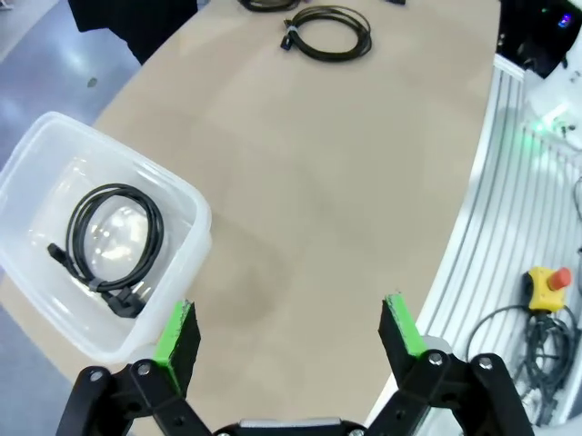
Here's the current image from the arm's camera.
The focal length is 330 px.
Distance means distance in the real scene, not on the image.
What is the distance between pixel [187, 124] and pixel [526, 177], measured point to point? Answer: 72.0cm
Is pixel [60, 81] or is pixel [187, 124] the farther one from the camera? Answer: pixel [60, 81]
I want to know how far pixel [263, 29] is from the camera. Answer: 54.9cm
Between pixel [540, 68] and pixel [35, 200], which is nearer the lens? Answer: pixel [35, 200]
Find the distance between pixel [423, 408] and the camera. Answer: 7.5cm
